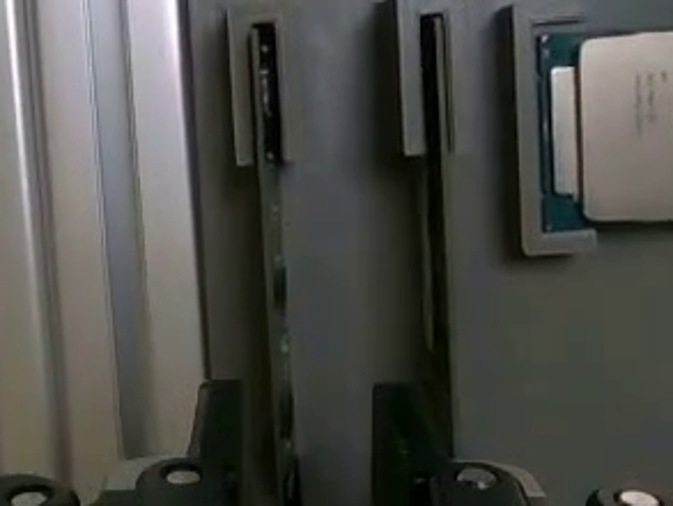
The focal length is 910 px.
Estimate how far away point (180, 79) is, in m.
0.225
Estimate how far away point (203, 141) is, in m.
0.224
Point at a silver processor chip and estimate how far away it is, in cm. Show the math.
Position in the image: (662, 95)
Edge pixels: (662, 32), (669, 218)
Apparent span = √((669 - 662)² + (218 - 32)²) = 186 px
True span ≈ 4.2 cm
Distance = focal length × true span / apparent span = 910 × 4.2 / 186 = 20.5 cm
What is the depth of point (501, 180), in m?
0.218
